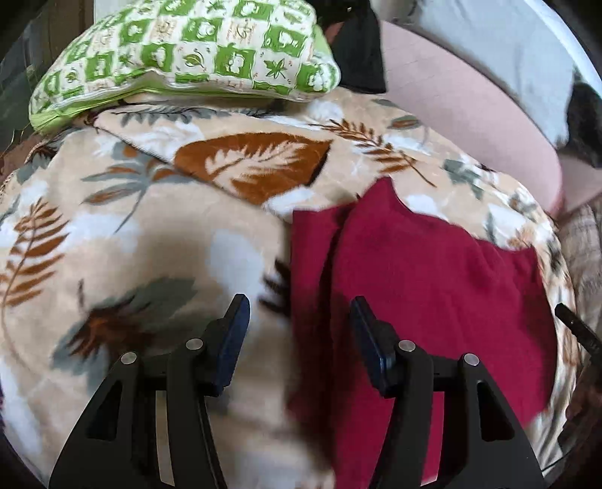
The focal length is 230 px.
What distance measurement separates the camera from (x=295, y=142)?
0.234 metres

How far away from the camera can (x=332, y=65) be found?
0.229 metres

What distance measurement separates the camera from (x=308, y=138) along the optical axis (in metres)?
0.242

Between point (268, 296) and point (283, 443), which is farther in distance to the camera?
point (268, 296)

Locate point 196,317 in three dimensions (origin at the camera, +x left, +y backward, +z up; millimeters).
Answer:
(68, -140, -48)

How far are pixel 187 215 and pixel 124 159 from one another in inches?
4.91

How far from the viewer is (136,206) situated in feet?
0.565

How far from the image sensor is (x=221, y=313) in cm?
14.6

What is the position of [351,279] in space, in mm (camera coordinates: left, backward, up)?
(-35, -144, -21)

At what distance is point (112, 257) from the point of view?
14.5 centimetres

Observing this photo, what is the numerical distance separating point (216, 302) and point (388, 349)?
0.116 m

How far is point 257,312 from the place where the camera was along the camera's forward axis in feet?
0.499

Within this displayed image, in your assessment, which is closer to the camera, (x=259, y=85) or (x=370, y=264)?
(x=370, y=264)

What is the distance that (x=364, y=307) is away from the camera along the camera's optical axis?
104 millimetres

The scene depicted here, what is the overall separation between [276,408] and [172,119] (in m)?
0.297

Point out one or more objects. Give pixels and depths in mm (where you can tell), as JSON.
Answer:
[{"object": "dark red garment", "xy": [425, 301], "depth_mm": 146}, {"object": "green-and-white patterned cushion", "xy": [181, 56]}, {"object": "black cloth", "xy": [358, 56], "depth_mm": 266}, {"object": "leaf-print blanket", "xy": [151, 233], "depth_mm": 163}]

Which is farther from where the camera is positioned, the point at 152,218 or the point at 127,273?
the point at 152,218
